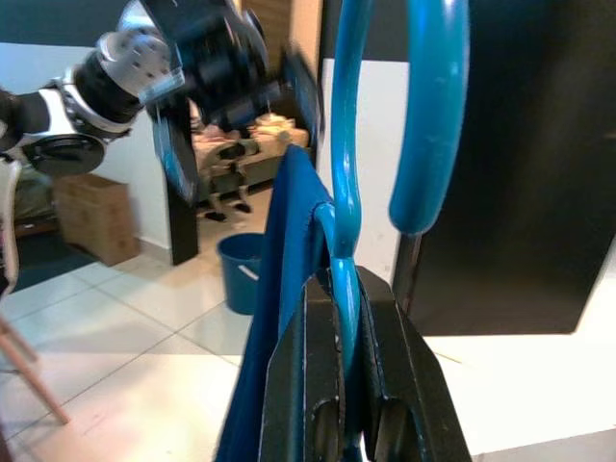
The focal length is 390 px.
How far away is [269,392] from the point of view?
0.218ft

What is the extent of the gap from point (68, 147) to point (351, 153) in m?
0.34

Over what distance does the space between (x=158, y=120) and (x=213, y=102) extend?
3.6 centimetres

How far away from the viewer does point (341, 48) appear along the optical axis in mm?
83

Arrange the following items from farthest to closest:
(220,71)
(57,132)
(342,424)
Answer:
(57,132), (220,71), (342,424)

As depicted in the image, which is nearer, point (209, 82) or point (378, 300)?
point (378, 300)

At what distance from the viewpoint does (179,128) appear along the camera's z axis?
243 millimetres

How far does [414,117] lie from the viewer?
6.4cm

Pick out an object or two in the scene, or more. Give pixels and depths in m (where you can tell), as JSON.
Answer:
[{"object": "blue stem", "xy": [346, 192], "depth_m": 0.085}, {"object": "blue bucket", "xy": [246, 280]}]

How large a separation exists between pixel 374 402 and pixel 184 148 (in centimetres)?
20.9

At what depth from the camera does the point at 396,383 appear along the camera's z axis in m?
0.07

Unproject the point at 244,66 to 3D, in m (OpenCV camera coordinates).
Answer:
(-0.037, -0.095, 0.235)

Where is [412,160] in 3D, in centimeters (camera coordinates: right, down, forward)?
(1.8, -1.1, 6.6)

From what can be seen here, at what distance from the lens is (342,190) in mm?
86

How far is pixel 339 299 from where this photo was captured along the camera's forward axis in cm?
8.1

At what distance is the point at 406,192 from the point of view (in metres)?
0.07

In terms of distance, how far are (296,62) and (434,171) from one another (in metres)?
0.20

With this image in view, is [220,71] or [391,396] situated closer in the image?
[391,396]
